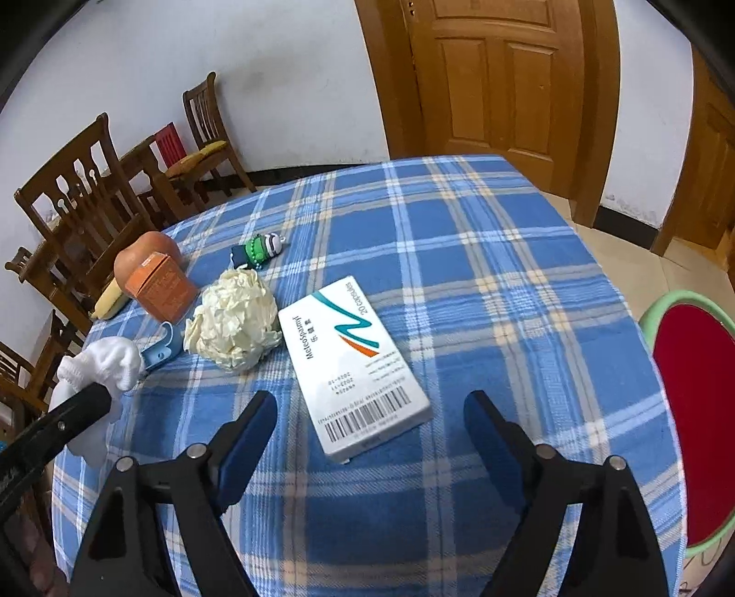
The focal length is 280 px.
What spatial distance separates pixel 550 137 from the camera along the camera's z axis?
0.871 metres

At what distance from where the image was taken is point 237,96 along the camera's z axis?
1108 millimetres

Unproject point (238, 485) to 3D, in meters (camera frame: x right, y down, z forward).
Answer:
(-0.040, 0.051, 0.069)

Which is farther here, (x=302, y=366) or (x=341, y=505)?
(x=302, y=366)

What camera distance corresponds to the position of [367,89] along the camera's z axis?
2.991ft

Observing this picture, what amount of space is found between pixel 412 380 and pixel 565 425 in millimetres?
82

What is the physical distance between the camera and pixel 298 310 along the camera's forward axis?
152mm

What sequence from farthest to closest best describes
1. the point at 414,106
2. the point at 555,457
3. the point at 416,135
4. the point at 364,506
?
the point at 416,135 → the point at 414,106 → the point at 364,506 → the point at 555,457

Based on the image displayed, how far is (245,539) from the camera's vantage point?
3.90 inches

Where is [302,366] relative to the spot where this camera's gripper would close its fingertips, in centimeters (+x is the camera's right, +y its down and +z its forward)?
(-3.2, -1.4, 0.2)

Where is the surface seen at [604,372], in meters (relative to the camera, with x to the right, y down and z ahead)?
(0.130, 0.029, 0.113)

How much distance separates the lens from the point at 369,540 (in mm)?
95

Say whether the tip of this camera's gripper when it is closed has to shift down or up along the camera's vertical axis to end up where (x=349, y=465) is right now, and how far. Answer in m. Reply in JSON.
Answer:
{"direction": "down", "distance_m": 0.031}

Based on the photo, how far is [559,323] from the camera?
0.137m

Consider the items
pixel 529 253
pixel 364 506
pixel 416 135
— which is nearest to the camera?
pixel 364 506

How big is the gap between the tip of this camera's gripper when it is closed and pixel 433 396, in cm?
3.0

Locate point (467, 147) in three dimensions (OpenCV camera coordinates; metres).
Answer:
(0.493, -0.851, 1.148)

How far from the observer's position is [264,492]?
115 millimetres

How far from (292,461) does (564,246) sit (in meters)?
0.231

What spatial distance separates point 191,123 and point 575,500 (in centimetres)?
214.1

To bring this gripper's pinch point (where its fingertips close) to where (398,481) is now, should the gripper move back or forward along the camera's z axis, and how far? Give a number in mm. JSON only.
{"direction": "back", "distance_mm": 20}

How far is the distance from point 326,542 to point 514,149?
58.30 inches

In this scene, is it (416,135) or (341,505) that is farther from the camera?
(416,135)

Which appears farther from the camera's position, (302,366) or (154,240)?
(154,240)

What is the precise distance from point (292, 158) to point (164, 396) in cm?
162.1

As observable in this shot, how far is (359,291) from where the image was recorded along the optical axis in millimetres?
152

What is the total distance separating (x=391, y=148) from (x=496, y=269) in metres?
1.214
